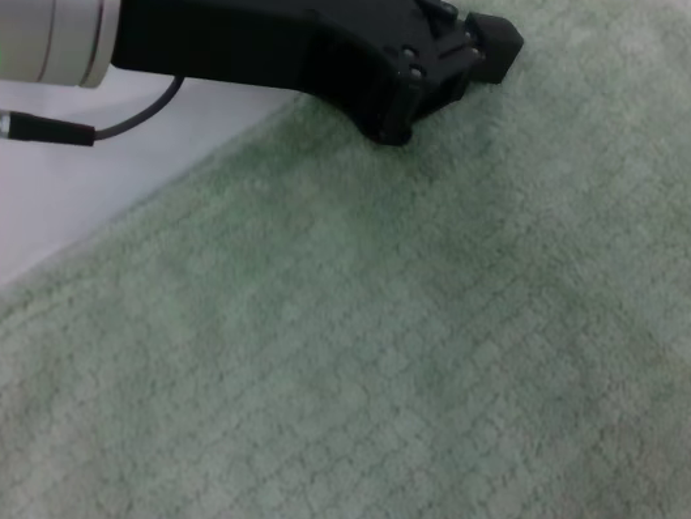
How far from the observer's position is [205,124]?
0.30 metres

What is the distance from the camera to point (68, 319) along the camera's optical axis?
265 mm

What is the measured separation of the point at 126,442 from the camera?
0.25 meters

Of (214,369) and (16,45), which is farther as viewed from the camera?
(214,369)

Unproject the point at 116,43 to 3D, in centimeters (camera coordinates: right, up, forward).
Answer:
(-6.1, 5.8, 21.4)

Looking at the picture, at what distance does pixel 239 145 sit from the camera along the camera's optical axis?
0.950 feet

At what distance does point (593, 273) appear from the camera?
0.817ft

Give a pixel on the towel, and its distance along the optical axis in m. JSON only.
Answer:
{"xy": [461, 356], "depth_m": 0.243}

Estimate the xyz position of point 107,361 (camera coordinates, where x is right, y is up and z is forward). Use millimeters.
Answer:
(-76, -33, 258)

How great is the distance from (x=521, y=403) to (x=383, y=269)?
2.41 inches

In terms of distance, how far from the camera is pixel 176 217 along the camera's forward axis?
0.28 m

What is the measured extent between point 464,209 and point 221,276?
0.278ft

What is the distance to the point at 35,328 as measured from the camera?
0.27 metres

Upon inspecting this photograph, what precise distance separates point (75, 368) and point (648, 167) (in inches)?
7.83

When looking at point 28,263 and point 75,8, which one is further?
point 28,263

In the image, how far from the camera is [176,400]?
0.25 meters

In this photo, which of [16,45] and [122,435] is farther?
[122,435]

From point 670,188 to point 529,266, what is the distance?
0.05m
